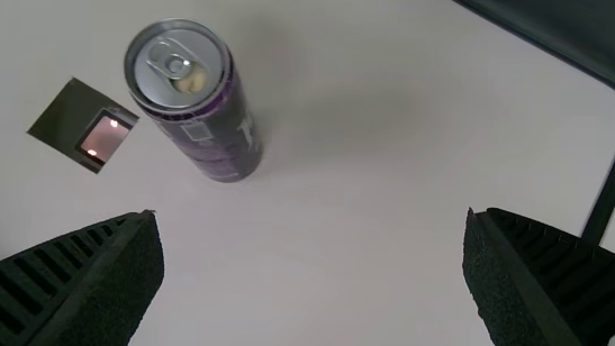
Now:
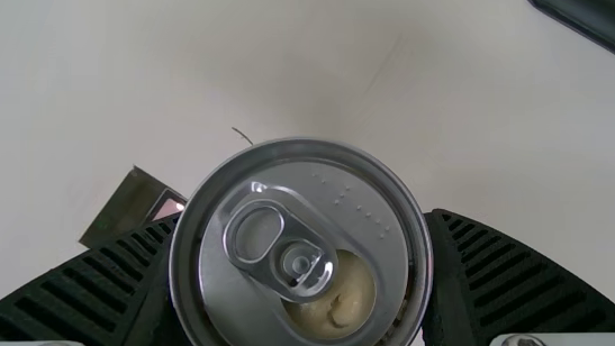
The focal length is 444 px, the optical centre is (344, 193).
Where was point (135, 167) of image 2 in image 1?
[73, 78]
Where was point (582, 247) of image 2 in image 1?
[420, 137]
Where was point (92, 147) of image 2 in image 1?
[39, 64]
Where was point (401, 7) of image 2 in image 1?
out of view
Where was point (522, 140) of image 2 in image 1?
[375, 60]
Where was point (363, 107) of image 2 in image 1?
[253, 35]
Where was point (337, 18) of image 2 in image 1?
out of view
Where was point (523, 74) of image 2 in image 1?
[378, 12]
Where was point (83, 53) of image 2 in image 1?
out of view
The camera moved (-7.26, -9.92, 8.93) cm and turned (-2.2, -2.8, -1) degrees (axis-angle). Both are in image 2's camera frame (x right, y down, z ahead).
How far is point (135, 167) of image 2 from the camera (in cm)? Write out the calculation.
Match in image 1: (73, 78)
Lens distortion: small
Corrected for the turn = (73, 78) rotated by (2.2, 2.8, 1) degrees = (101, 59)
Parallax in y = 59 − 167 = -108 px
Pixels from centre = 59 − 193 = -134 px
Depth = (focal length × move down − pixels from centre × move ahead) ÷ parallax = (444 × (-9.92) − (-134) × 8.93) ÷ (-108) = (-4404.48 − (-1196.62)) ÷ (-108) = -3207.86 ÷ (-108) = 29.7 cm
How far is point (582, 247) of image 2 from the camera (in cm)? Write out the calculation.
Match in image 1: (420, 137)
Lens distortion: small
Corrected for the turn = (420, 137) rotated by (2.2, 2.8, 1) degrees = (444, 121)
Parallax in x = 444 − 582 = -138 px
Pixels from centre = 444 − 344 = 100 px
Depth = (focal length × move right − pixels from centre × move ahead) ÷ parallax = (444 × (-7.26) − 100 × 8.93) ÷ (-138) = (-3223.44 − 893) ÷ (-138) = -4116.44 ÷ (-138) = 29.8 cm
